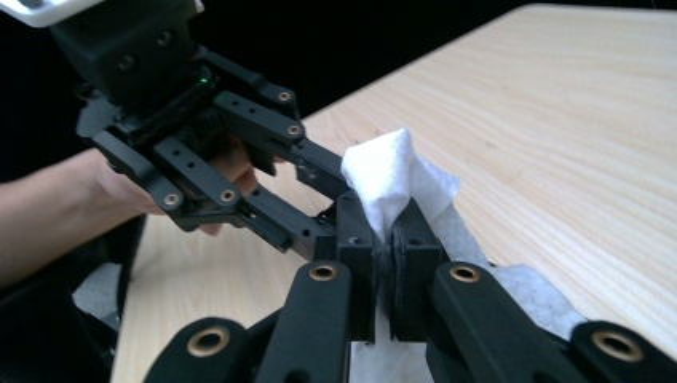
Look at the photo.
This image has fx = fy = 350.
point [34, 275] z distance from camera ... 29.3 cm
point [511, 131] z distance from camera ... 29.8 cm
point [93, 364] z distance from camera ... 36.7 cm
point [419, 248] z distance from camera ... 7.3 cm
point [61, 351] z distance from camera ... 34.0 cm
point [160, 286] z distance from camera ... 30.6 cm
